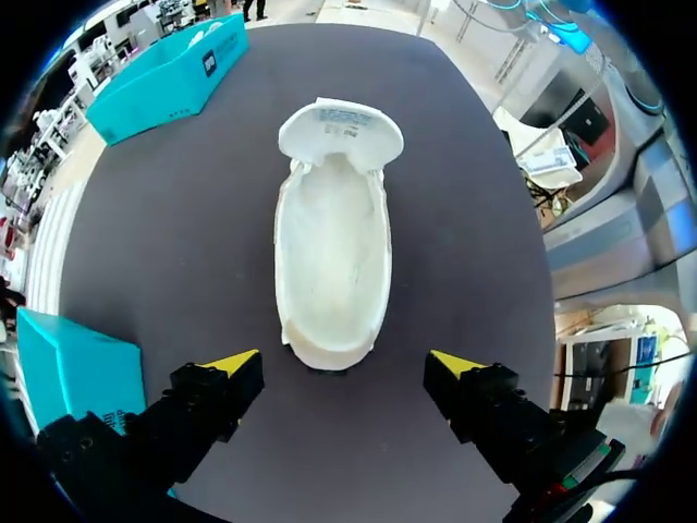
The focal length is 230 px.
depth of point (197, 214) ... 0.25 m
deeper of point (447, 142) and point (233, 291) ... Point (447, 142)
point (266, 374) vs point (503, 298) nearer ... Point (266, 374)
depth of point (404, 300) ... 0.25 m
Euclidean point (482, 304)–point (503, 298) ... 0.04 m
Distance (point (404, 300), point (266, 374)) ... 0.17 m
